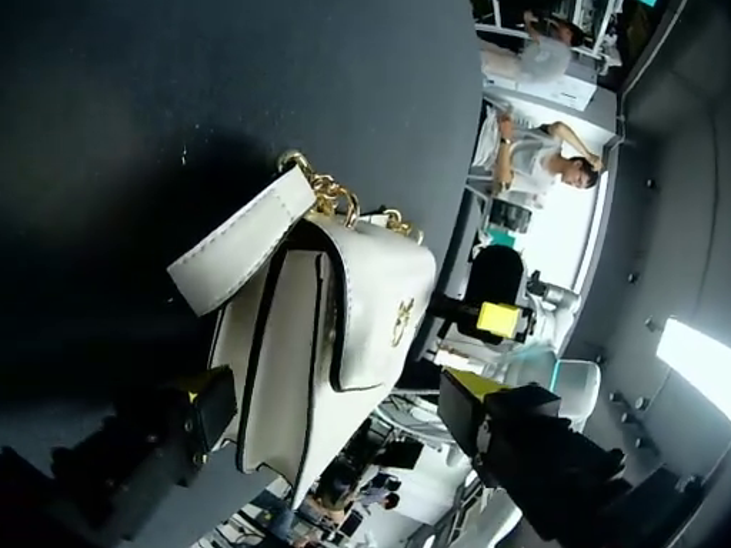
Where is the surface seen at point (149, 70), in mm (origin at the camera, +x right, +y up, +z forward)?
(-64, 62, 58)

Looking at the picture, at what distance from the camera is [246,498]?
8.40 inches

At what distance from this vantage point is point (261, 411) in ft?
0.37

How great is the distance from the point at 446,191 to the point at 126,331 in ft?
1.71

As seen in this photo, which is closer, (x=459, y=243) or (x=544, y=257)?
(x=459, y=243)

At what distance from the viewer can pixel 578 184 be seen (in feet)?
4.57

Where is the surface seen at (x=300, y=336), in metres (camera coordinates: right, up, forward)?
(-0.023, -0.023, 0.106)

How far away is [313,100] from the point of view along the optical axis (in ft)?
0.44

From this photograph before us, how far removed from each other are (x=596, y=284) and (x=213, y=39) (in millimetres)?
5314

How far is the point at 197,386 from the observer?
0.08 metres

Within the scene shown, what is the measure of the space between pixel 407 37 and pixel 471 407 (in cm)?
26.9

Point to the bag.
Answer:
(324, 343)

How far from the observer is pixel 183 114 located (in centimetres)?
7.7

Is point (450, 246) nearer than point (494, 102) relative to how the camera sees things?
Yes

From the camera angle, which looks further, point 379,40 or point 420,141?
point 420,141

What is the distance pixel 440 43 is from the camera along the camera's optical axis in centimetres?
27.6

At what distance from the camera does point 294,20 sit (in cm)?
9.9

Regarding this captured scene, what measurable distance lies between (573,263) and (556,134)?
3.38 meters
